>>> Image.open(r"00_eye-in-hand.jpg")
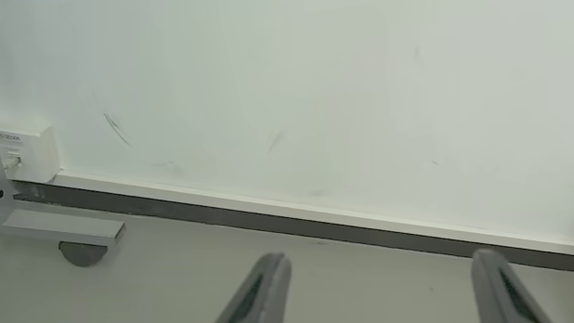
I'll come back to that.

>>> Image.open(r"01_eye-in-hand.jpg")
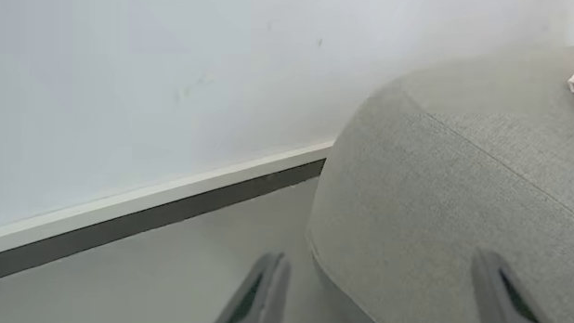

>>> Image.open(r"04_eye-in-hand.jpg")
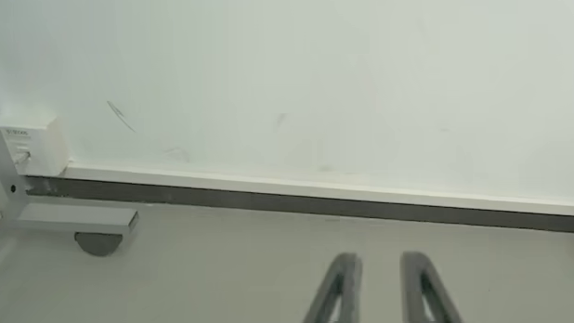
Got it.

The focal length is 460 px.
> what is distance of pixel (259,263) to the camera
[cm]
The depth is 77 centimeters.
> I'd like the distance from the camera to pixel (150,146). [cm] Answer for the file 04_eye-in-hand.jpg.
Estimated at 85 centimeters.
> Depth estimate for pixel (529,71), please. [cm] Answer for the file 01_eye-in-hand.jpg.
Somewhere near 45 centimeters.
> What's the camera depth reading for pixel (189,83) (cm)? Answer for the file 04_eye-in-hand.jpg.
Looks like 78 centimeters.
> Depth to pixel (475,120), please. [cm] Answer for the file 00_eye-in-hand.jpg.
73 centimeters from the camera.
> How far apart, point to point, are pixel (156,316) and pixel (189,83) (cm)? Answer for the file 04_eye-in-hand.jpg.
The distance is about 36 centimeters.
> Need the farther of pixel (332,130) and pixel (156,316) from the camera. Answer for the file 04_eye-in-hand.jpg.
Pixel (332,130) is deeper.
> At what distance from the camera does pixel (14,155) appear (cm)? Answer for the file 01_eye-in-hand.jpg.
Pixel (14,155) sits about 51 centimeters away.
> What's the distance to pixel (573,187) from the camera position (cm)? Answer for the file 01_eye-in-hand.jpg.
It's 32 centimeters away.
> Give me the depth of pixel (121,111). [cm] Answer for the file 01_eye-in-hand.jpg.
Pixel (121,111) sits about 55 centimeters away.
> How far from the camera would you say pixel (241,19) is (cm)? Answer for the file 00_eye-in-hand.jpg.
Pixel (241,19) sits about 72 centimeters away.
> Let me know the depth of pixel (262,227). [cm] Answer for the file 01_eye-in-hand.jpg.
About 72 centimeters.
